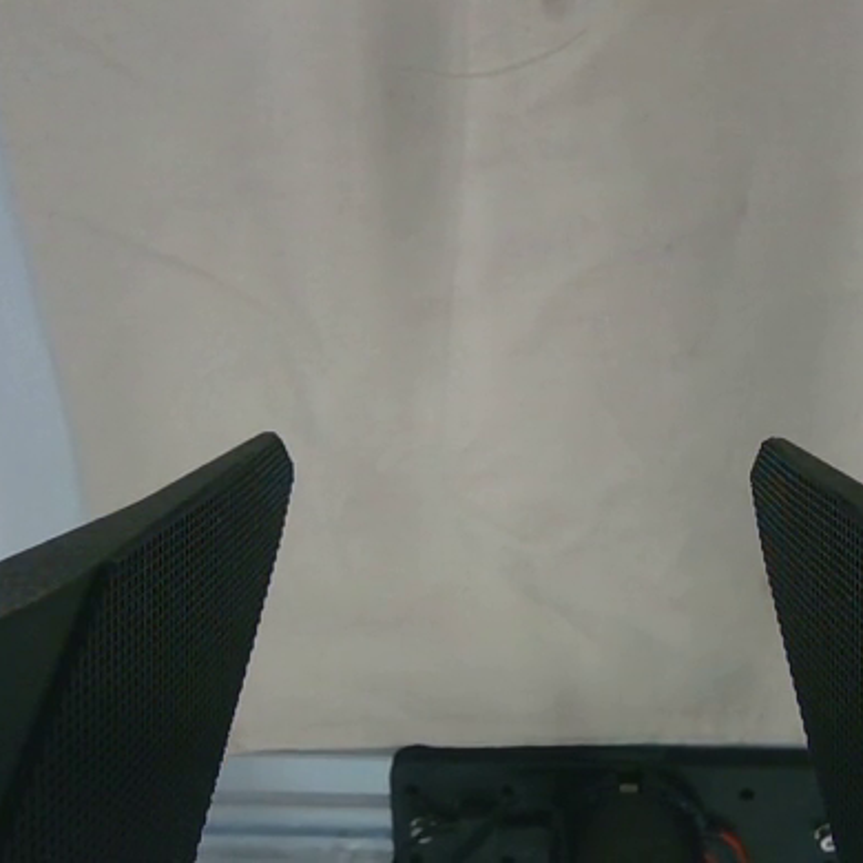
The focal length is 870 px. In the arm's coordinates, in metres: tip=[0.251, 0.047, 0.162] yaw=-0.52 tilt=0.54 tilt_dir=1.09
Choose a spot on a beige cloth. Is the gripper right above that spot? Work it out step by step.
Beige cloth: at (857, 189)
Spot straight below the gripper: (535, 262)
Offset right in the picture ≈ 0.104 m
Offset up in the picture ≈ 0.026 m
Picture right, in the arm's axes = (cos(yaw), sin(yaw)) = (cos(-0.52), sin(-0.52)) = (0.868, -0.497)
Picture up, in the arm's axes = (-sin(yaw), cos(yaw)) = (0.497, 0.868)
Move = offset right * picture right + offset up * picture up = 0.104 * (0.868, -0.497) + 0.026 * (0.497, 0.868) = (0.103, -0.029) m
Goal = tip + move = (0.251, 0.047) + (0.103, -0.029) = (0.354, 0.018) m
Distance to move = sqrt(0.103^2 + (-0.029)^2) = 0.107 m
Lined up (within 0.02 m)? 0.107 >= 0.02, so no
